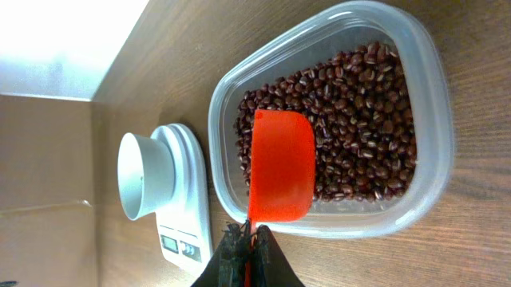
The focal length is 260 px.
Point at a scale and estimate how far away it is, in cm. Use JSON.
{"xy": [172, 196], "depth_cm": 35.7}
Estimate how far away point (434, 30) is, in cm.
16.0
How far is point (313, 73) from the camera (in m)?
0.174
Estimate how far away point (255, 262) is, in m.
0.068
